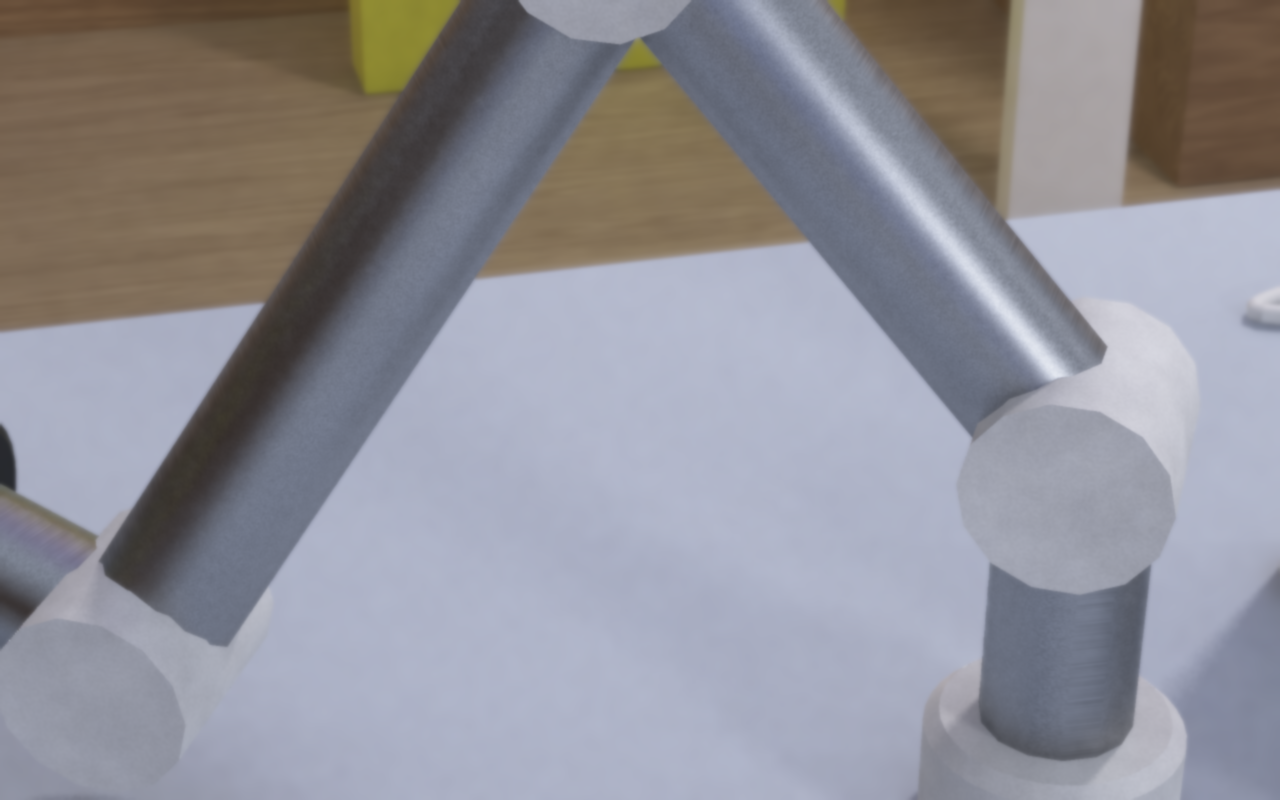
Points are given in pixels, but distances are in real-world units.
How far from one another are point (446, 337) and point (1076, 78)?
1.791 meters

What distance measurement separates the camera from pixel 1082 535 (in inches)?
25.53

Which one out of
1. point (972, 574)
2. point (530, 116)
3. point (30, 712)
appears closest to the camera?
point (530, 116)

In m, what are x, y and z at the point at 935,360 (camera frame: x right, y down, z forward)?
(0.070, -0.009, 0.648)

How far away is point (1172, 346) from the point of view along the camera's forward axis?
2.209ft

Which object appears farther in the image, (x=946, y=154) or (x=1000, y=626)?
(x=1000, y=626)

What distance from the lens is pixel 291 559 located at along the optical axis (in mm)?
836

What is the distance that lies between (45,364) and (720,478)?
24.2 cm

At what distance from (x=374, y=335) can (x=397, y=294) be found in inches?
0.47

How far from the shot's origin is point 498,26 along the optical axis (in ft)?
2.055

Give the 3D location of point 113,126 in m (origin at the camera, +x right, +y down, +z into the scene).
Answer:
(-0.566, -0.294, 2.944)

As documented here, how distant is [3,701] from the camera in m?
0.685

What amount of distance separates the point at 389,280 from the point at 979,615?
248 millimetres

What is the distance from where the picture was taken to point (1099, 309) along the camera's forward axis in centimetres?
67.5

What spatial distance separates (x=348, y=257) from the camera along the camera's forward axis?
64.6 cm

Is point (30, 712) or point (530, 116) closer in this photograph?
point (530, 116)

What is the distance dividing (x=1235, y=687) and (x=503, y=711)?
0.208 meters

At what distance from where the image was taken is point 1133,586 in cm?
67.2

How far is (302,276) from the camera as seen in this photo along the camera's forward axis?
654 millimetres

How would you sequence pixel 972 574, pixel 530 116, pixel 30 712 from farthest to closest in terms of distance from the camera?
pixel 972 574 > pixel 30 712 > pixel 530 116

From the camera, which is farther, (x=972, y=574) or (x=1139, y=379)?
(x=972, y=574)

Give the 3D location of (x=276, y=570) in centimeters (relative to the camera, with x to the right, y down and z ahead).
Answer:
(-9.1, 4.3, 68.5)

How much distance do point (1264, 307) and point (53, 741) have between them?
47.8 centimetres
